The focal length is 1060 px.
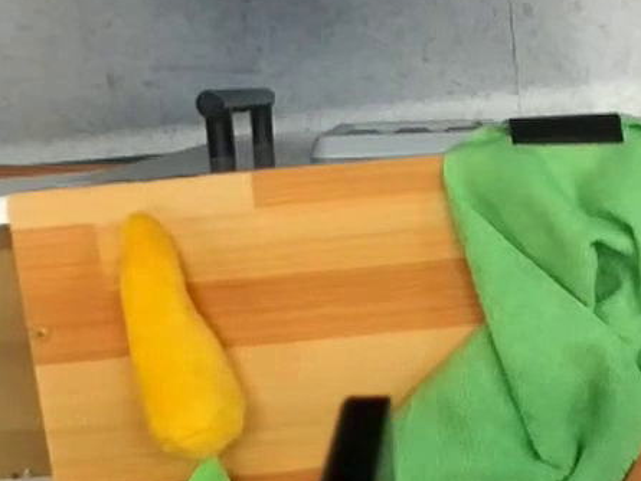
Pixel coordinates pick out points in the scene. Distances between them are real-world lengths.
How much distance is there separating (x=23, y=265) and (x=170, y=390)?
0.092 metres

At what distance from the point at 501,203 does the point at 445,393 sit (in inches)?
3.49

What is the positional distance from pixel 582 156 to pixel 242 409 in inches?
7.24

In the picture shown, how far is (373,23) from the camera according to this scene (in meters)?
1.028

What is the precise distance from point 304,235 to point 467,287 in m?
0.075

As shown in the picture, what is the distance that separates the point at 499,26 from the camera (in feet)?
3.330

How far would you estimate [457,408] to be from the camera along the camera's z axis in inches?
18.43

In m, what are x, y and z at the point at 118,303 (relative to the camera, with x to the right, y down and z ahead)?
(-0.086, 0.028, 0.484)

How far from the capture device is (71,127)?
1.068m

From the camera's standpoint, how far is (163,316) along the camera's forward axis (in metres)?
0.457

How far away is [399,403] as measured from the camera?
0.473 metres

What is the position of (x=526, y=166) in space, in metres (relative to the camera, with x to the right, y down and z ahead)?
(0.090, -0.033, 0.457)

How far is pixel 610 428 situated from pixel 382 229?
134mm

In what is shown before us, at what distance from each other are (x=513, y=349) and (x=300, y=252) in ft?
0.337

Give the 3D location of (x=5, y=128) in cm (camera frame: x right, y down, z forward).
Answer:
(-29.0, -10.2, 107.2)

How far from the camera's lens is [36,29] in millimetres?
1056

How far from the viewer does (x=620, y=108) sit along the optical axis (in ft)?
3.319

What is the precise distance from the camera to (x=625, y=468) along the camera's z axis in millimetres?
459
